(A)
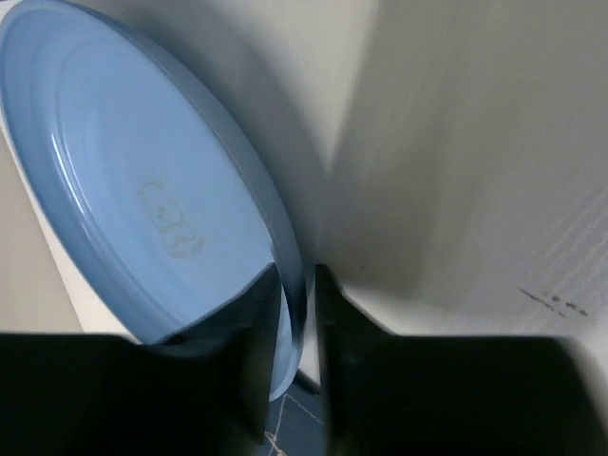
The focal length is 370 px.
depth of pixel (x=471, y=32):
3.3 in.
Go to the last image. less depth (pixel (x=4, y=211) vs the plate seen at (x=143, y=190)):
The plate seen at (x=143, y=190).
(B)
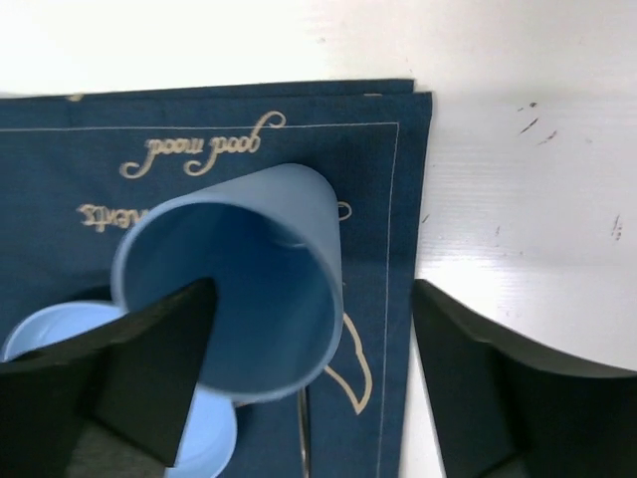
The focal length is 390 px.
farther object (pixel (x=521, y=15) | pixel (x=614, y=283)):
Pixel (x=614, y=283).
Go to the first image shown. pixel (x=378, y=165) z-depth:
4.4 in.
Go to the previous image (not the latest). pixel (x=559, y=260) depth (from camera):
3.7 in.
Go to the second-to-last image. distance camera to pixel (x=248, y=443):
3.1 in.
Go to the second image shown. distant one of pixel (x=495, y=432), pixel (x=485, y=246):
Pixel (x=485, y=246).
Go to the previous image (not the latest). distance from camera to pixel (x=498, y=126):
3.5 in.
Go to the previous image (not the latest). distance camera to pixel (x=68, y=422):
1.2 in.
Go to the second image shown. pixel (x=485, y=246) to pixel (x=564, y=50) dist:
4.7 in.
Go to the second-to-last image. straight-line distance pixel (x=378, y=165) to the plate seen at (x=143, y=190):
5.3 in.
